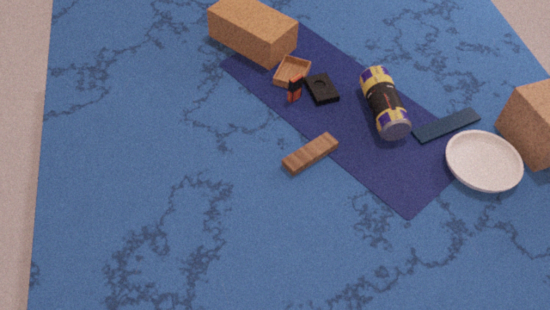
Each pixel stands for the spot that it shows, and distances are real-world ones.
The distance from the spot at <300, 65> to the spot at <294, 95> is 9.4 cm.
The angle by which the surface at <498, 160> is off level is 0°.
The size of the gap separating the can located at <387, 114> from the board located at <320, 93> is 4.1 cm.
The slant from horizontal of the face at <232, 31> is 90°.
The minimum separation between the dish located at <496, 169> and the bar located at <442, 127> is 1.8 cm.
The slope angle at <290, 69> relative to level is 0°.
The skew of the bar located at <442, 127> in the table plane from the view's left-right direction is 28°.
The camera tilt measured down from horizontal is 52°.
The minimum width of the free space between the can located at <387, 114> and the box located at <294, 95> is 10.4 cm.
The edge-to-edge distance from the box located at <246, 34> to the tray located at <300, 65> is 0.6 cm.
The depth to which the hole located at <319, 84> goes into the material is 0.4 cm.
